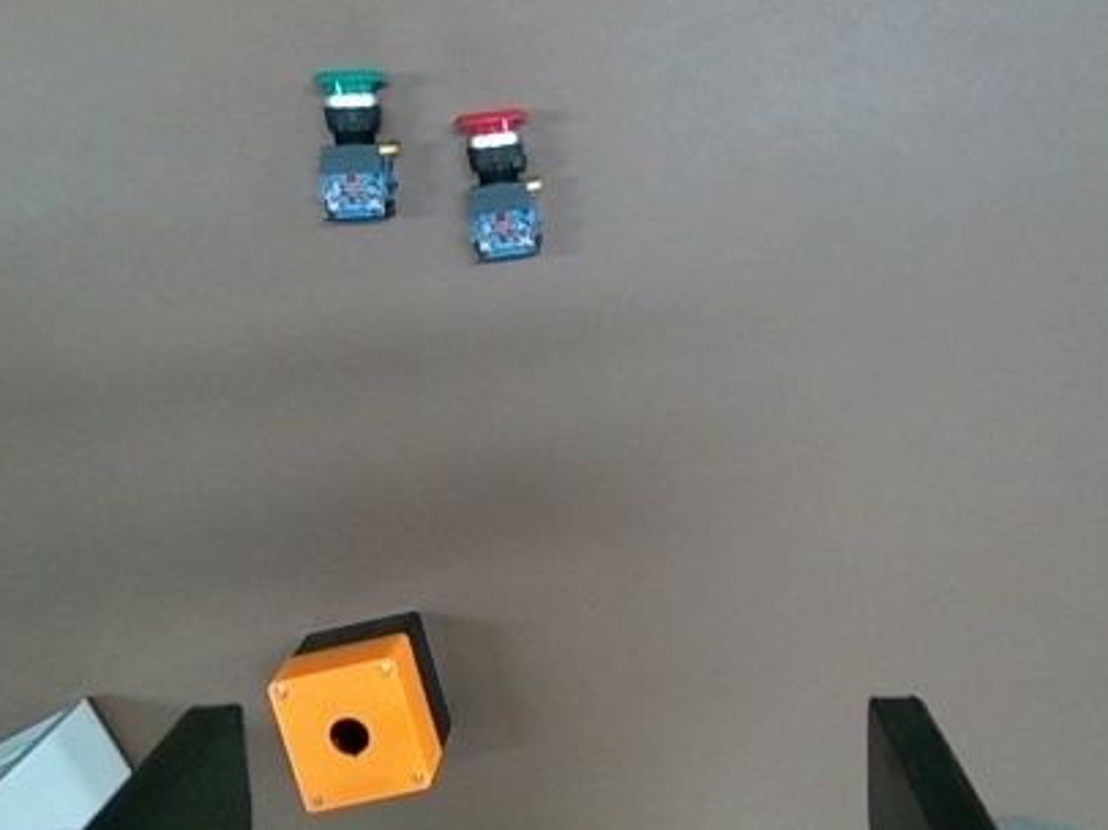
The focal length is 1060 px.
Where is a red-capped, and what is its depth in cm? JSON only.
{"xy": [478, 124], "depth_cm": 55.4}
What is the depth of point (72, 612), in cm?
63.0
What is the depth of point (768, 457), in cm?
60.6
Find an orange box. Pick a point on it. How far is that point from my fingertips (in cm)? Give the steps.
Where the fingertips would meet: at (559, 719), depth ≈ 16.4 cm
Orange box: at (358, 700), depth ≈ 56.9 cm
Ahead = object depth - fingertip depth = 56.9 - 16.4 = 40.5 cm
Right of the fingertips ≈ -13.5 cm
Down from the fingertips ≈ 13.8 cm
Distance = √(ahead² + right² + down²) = √(40.5² + (-13.5)² + 13.8²) = 44.9 cm
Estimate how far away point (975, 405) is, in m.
0.599
